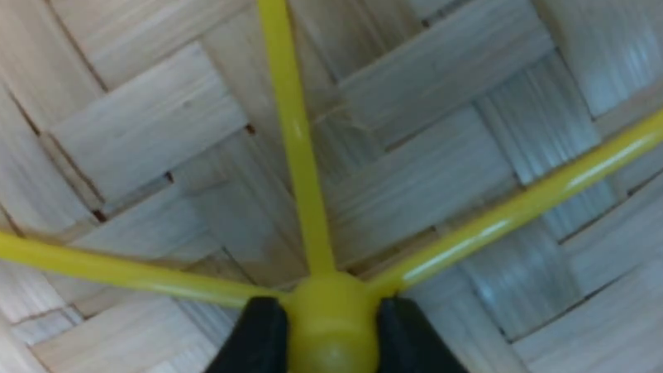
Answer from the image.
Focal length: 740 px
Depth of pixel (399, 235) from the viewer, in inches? 5.0 in
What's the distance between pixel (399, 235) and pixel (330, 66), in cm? 3.1 cm
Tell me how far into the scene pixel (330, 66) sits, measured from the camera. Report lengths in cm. 11.5 cm
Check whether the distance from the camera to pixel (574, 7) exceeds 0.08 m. Yes
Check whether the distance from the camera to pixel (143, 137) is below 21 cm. Yes
